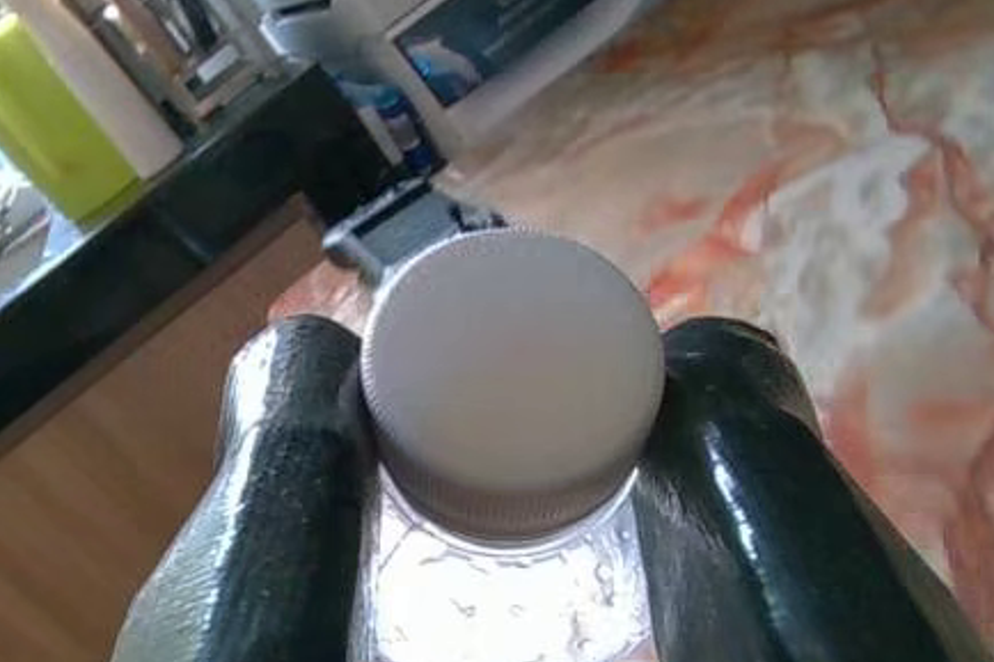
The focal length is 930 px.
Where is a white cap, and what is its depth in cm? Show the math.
Pixel: (509, 363)
Opposite edges: (477, 231), (555, 531)
Apparent size = sqrt((555 - 477)**2 + (531 - 231)**2) = 310 px
Actual size ~ 2.9 cm
Depth = focal length * actual size / apparent size = 930 * 2.9 / 310 = 8.7 cm
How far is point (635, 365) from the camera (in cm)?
8.5
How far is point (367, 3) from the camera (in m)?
0.839
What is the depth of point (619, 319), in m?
0.086
